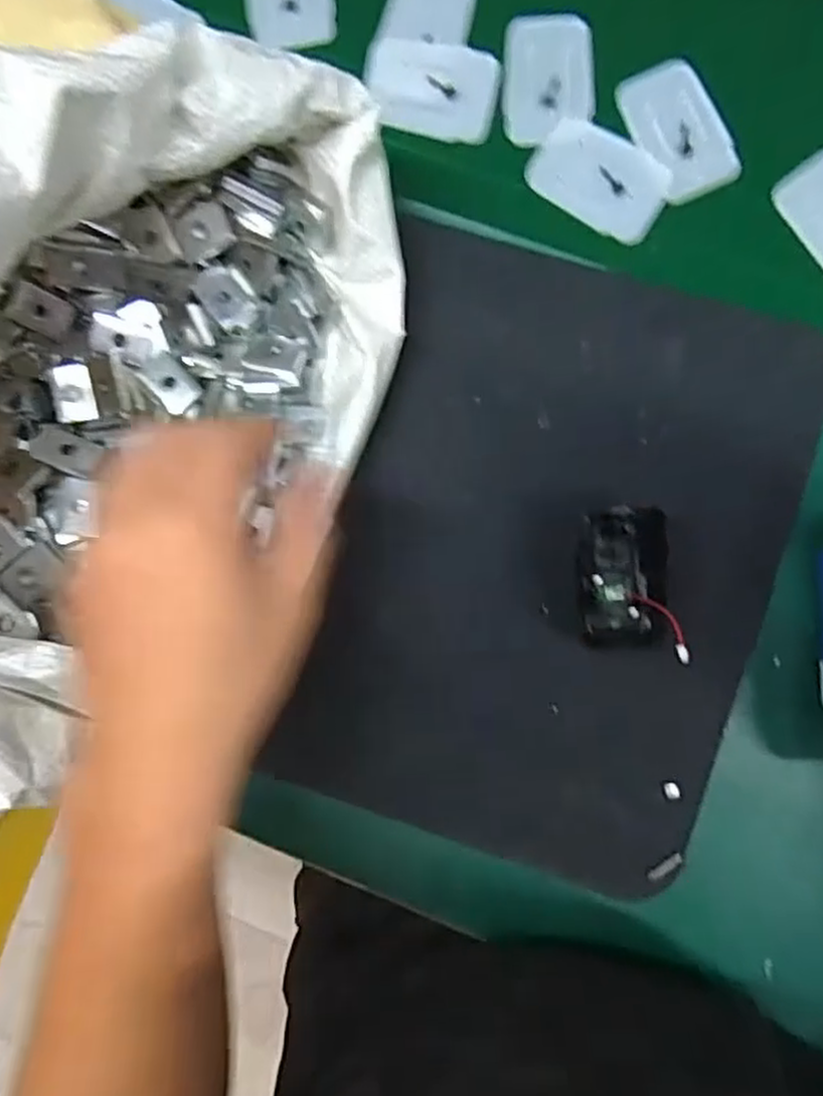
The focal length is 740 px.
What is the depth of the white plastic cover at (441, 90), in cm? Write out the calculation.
Edge pixels: (366, 82), (499, 82)
Actual size ≈ 7.2 cm
Size in pixels = 499 − 366 = 133 px
Distance from the camera = focal length × actual size / size in pixels = 740 × 7.2 / 133 = 40.1 cm
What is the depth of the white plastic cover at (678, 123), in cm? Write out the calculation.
Edge pixels: (646, 70), (709, 192)
Actual size ≈ 7.3 cm
Size in pixels = √((709 − 646)² + (192 − 70)²) = 137 px
Distance from the camera = focal length × actual size / size in pixels = 740 × 7.3 / 137 = 39.4 cm
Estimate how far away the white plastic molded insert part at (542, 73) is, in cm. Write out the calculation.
Edge pixels: (535, 15), (534, 148)
Actual size ≈ 7.1 cm
Size in pixels = √((535 − 534)² + (148 − 15)²) = 133 px
Distance from the camera = focal length × actual size / size in pixels = 740 × 7.1 / 133 = 39.5 cm
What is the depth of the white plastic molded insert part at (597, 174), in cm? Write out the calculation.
Edge pixels: (541, 143), (658, 216)
Actual size ≈ 7.3 cm
Size in pixels = √((658 − 541)² + (216 − 143)²) = 138 px
Distance from the camera = focal length × actual size / size in pixels = 740 × 7.3 / 138 = 39.1 cm
